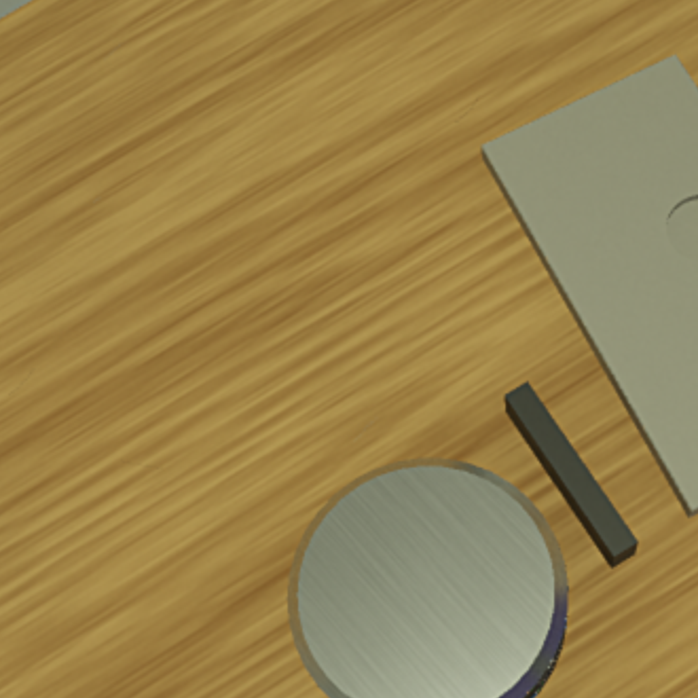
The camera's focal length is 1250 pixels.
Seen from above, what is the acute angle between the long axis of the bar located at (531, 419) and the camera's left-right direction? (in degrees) 60
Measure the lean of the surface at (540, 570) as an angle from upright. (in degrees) 89
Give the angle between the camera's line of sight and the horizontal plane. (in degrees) 65
